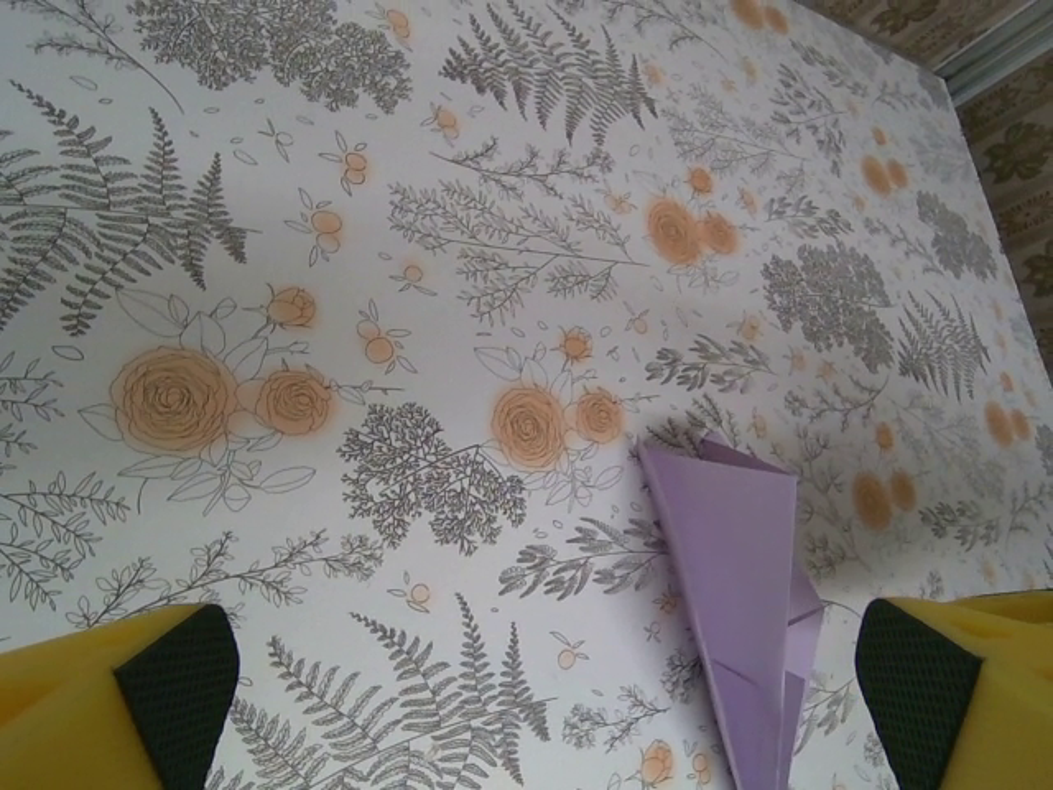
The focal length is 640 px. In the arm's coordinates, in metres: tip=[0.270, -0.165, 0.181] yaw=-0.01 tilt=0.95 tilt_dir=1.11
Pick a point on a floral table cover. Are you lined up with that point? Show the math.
Floral table cover: at (364, 280)
Where the gripper would land if lowered vertically: (301, 639)
Offset right in the picture ≈ 0.010 m
Offset up in the picture ≈ 0.147 m
Picture right, in the arm's axes = (cos(yaw), sin(yaw)) = (cos(-0.01), sin(-0.01)) = (1.000, -0.010)
Picture up, in the arm's axes = (-sin(yaw), cos(yaw)) = (0.010, 1.000)
Move = offset right * picture right + offset up * picture up = 0.010 * (1.000, -0.010) + 0.147 * (0.010, 1.000) = (0.011, 0.147) m
New position = tip + move = (0.270, -0.165) + (0.011, 0.147) = (0.281, -0.018) m
Distance to move = sqrt(0.011^2 + 0.147^2) = 0.147 m
Lined up (within 0.02 m)? 0.147 >= 0.02, so no
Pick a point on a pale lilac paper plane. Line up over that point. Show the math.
Pale lilac paper plane: at (726, 502)
Where the gripper would land if lowered vertically: (301, 639)
Offset right in the picture ≈ 0.172 m
Offset up in the picture ≈ 0.057 m
Picture right, in the arm's axes = (cos(yaw), sin(yaw)) = (cos(-0.01), sin(-0.01)) = (1.000, -0.010)
Picture up, in the arm's axes = (-sin(yaw), cos(yaw)) = (0.010, 1.000)
Move = offset right * picture right + offset up * picture up = 0.172 * (1.000, -0.010) + 0.057 * (0.010, 1.000) = (0.173, 0.055) m
New position = tip + move = (0.270, -0.165) + (0.173, 0.055) = (0.443, -0.110) m
Distance to move = sqrt(0.173^2 + 0.055^2) = 0.182 m
Lined up already (within 0.02 m)? 0.182 >= 0.02, so no
